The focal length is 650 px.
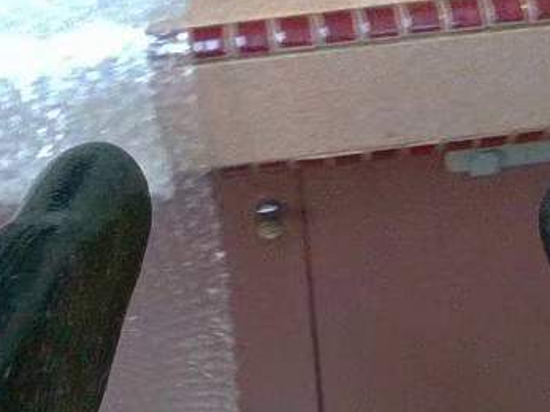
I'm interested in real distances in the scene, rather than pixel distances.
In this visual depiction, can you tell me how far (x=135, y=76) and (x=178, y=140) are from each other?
0.035 metres

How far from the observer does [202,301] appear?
1.155 feet

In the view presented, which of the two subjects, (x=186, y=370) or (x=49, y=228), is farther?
(x=186, y=370)

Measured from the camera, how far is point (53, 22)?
273mm

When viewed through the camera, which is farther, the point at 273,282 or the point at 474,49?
the point at 273,282

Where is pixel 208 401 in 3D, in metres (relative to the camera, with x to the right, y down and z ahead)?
(-0.042, 0.123, 0.417)

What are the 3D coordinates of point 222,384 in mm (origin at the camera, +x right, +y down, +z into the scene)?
(-32, 109, 403)

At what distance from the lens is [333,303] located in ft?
1.630

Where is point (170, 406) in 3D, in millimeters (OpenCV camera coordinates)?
(-67, 128, 425)

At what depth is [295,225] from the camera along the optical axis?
0.432 meters

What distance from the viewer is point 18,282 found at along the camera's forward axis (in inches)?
2.74

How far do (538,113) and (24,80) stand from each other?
236 millimetres

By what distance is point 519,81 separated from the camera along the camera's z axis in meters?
0.291

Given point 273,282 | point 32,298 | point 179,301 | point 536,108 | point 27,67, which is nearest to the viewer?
point 32,298

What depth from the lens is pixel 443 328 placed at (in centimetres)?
53.0

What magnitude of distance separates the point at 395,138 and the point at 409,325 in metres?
0.253

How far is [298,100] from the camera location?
0.957 ft

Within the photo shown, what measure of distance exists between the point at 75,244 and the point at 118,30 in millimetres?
211

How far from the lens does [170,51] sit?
0.886ft

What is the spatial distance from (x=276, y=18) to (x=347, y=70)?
40 millimetres

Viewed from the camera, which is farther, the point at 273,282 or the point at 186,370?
the point at 273,282

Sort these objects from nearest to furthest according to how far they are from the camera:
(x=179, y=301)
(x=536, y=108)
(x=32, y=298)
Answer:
(x=32, y=298), (x=536, y=108), (x=179, y=301)
